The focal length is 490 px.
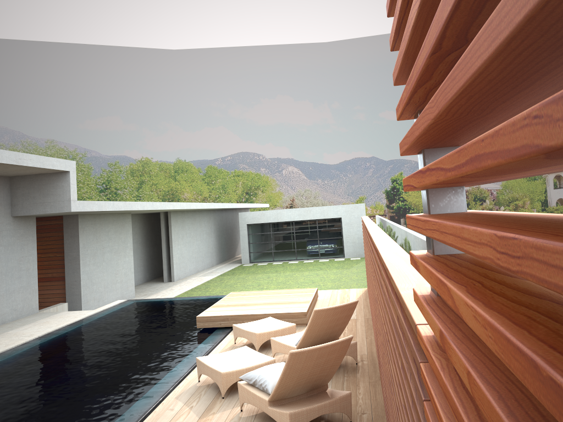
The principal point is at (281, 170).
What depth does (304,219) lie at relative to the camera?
25.9m

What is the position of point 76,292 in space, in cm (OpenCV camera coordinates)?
(-579, 345, 1369)

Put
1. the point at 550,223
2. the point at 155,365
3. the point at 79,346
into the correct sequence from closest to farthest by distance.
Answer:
the point at 550,223
the point at 155,365
the point at 79,346

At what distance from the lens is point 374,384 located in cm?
547

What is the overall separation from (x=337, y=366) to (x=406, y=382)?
125 inches

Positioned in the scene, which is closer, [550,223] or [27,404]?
[550,223]

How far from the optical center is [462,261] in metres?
0.89

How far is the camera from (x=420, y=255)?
1.03m

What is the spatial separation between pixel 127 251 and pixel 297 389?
13.3m

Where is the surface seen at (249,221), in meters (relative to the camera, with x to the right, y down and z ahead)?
(-1.71, 2.76, 26.32)

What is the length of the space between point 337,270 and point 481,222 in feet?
67.7

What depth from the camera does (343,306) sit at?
238 inches

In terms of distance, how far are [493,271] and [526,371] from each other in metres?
0.41

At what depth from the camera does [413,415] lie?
1.44m

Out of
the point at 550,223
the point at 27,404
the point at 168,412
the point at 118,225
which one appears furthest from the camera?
the point at 118,225

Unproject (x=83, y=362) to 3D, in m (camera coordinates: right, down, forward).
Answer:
(-2.94, 2.87, 7.22)

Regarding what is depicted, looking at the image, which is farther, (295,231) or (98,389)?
(295,231)

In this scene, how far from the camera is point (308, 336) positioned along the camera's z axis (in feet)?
19.8

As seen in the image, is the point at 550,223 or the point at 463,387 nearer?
the point at 550,223

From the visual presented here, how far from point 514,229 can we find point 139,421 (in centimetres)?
546

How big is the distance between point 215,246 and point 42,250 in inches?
522

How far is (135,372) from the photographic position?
6579mm

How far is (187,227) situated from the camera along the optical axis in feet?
74.2
